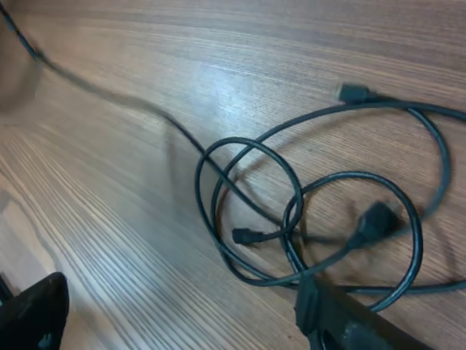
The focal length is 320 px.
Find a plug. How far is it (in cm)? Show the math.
Pixel: (379, 220)
Edges: (354, 247), (394, 207)
Apparent span = sqrt((394 - 354)**2 + (247 - 207)**2) = 57 px
True span ~ 4.5 cm
Distance from the camera = focal length * true span / apparent span = 320 * 4.5 / 57 = 25.3 cm
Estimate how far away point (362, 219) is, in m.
0.26
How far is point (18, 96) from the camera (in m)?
0.63
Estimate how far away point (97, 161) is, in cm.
46.2
